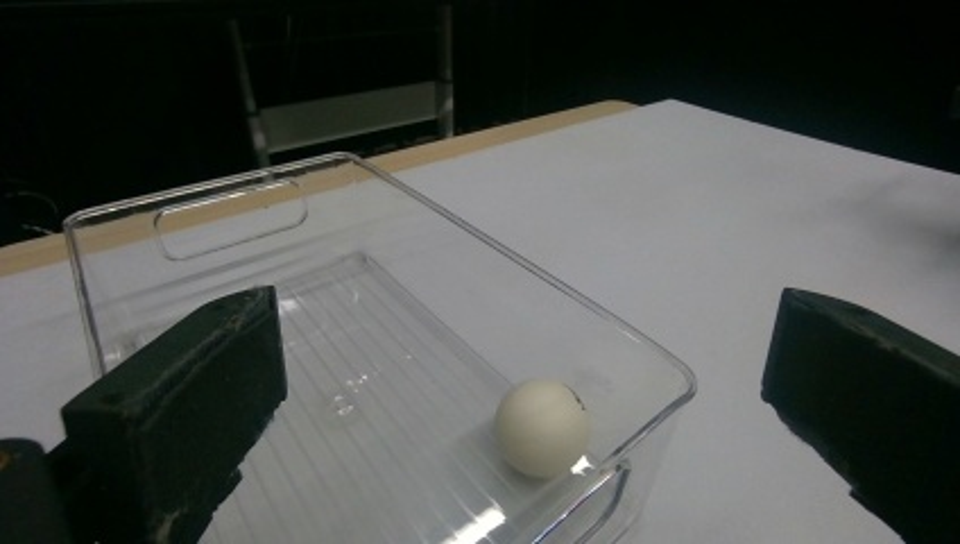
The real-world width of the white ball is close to 3.8cm.
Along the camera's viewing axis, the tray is 31.1cm out.
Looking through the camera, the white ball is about 19.5cm away.
